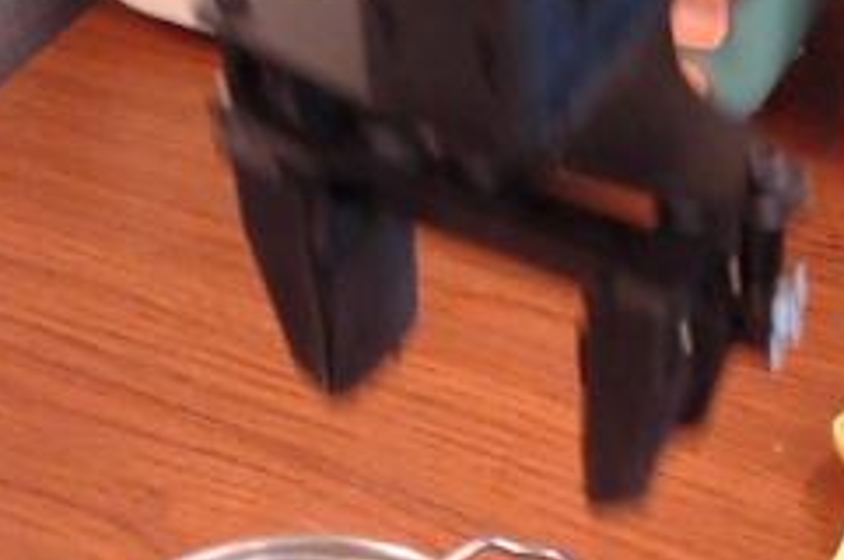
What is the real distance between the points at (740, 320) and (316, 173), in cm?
7.2
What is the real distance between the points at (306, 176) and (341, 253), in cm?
2.0
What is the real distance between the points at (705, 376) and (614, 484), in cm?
2.4
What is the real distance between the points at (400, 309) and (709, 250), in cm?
8.1
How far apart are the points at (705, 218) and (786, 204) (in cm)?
1.8
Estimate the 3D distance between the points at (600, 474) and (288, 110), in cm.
7.4
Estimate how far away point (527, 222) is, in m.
0.315
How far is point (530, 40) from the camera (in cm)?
28.6
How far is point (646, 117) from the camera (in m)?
0.301
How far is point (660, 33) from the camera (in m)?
0.314
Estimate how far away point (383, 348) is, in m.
0.366
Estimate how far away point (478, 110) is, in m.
0.296
